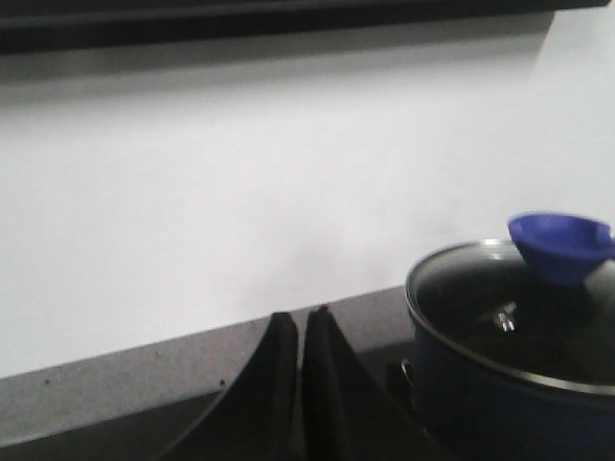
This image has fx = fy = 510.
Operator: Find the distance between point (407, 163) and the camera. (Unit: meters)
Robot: 0.548 m
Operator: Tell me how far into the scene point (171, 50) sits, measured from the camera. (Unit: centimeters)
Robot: 42.7 cm
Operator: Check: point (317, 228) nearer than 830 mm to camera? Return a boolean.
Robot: true
